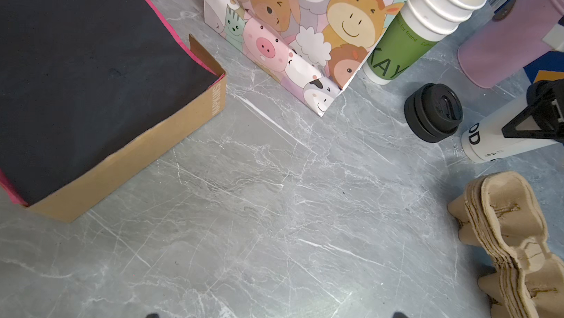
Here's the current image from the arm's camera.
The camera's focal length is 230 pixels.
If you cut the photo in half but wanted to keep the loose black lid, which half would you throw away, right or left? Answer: Left
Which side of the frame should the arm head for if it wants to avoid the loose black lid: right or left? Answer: Left
